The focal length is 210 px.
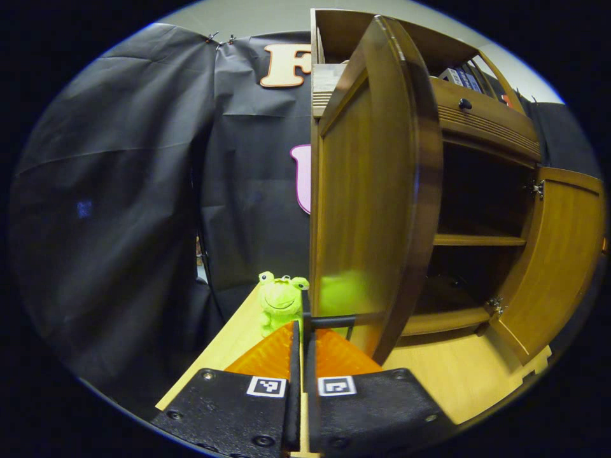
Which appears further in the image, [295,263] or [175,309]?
[295,263]

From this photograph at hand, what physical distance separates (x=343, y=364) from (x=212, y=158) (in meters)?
0.712

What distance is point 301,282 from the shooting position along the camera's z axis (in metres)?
0.479

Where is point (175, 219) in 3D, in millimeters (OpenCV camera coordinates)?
(-392, -33, 528)

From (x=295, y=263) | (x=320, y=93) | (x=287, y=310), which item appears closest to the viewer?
(x=320, y=93)

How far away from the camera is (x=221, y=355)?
0.369m

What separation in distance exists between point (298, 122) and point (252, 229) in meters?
0.489

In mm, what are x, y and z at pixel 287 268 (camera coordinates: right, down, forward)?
(-72, 179, 789)

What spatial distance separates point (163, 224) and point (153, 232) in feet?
0.142

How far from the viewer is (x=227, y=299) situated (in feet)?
2.361

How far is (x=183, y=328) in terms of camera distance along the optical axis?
1.800 feet

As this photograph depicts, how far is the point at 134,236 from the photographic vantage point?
404mm

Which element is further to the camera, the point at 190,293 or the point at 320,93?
the point at 190,293

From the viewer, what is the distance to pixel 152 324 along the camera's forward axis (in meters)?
0.432

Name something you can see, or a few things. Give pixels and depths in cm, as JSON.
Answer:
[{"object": "frog", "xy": [278, 300], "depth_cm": 44.4}]

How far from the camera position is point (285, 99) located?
62.9 cm

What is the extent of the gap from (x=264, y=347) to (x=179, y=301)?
650 millimetres

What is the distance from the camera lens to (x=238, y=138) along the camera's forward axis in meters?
0.627
